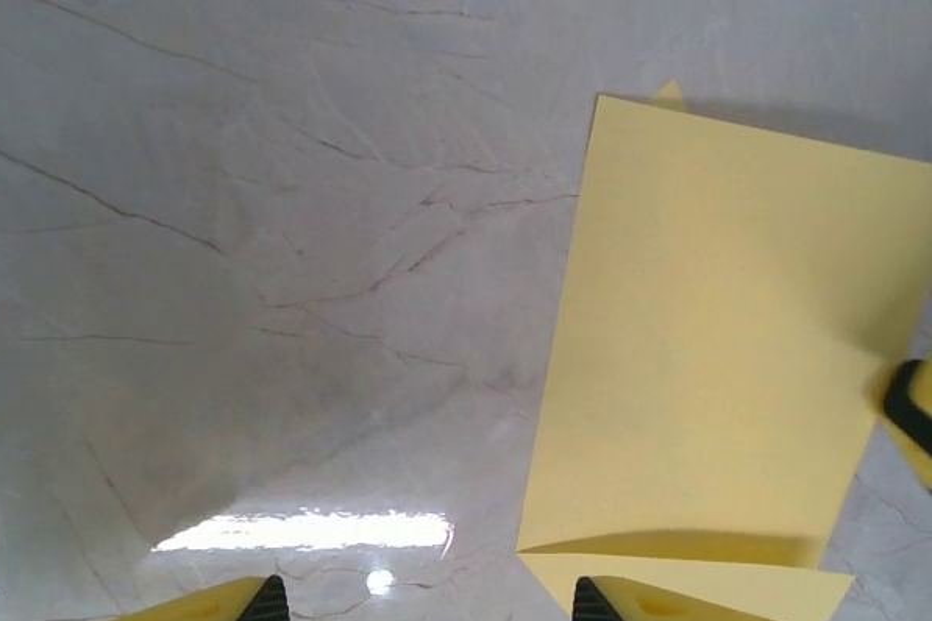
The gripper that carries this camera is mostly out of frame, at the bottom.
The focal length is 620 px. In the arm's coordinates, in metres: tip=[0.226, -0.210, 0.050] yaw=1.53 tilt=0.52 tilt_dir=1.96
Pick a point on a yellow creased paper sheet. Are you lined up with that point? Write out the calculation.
Yellow creased paper sheet: pixel (750, 266)
Where the gripper would land: (346, 515)
Gap right in the image: about 0.109 m
Gap up in the image: about 0.045 m
Image right, in the arm's axes = (cos(yaw), sin(yaw)) = (cos(1.53), sin(1.53)) = (0.041, 0.999)
Image up, in the arm's axes = (-sin(yaw), cos(yaw)) = (-0.999, 0.041)
Move = gap right * image right + gap up * image up = 0.109 * (0.041, 0.999) + 0.045 * (-0.999, 0.041) = (-0.040, 0.111) m
New position = tip + move = (0.226, -0.210) + (-0.040, 0.111) = (0.186, -0.099) m
Length of the move = sqrt((-0.040)^2 + 0.111^2) = 0.118 m
Lined up (within 0.02 m)? 0.118 >= 0.02, so no
